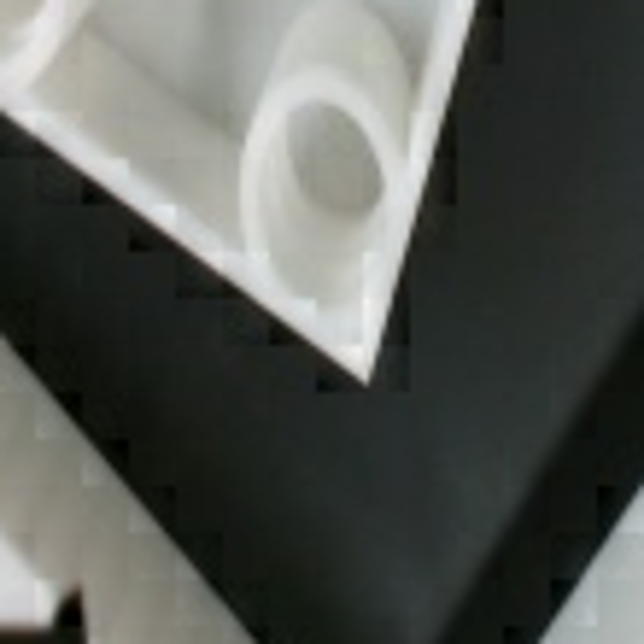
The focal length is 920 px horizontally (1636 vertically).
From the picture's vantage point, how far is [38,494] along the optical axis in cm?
21.9

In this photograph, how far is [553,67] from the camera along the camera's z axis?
19.2cm

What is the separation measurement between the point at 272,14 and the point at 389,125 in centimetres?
3.7

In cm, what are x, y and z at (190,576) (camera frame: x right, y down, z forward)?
(-3.2, 3.5, 23.6)

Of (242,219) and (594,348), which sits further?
(594,348)

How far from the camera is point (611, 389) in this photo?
210 mm

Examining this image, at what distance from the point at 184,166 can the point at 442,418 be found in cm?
7.0

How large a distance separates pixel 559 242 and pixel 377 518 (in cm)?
6.1

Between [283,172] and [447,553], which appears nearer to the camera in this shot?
[283,172]

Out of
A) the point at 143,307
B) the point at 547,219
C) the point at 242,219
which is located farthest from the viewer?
the point at 143,307

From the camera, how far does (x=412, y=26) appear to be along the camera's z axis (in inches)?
7.49

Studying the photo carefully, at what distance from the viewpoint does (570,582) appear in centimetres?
22.6

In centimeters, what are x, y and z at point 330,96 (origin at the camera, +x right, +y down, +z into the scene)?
(0.2, -2.4, 17.2)

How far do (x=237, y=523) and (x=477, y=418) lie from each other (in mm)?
63

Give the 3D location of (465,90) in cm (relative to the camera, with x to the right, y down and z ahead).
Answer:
(3.1, -2.8, 19.7)

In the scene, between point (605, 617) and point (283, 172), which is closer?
point (283, 172)

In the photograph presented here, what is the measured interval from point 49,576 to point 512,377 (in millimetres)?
106

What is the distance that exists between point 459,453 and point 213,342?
0.061m

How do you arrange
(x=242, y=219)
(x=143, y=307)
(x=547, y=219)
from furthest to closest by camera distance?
(x=143, y=307) → (x=547, y=219) → (x=242, y=219)

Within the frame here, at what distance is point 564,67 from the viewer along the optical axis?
19.1 cm

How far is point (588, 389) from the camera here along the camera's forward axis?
0.211m

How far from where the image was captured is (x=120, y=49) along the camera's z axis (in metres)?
0.204

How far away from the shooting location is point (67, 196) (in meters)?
0.220
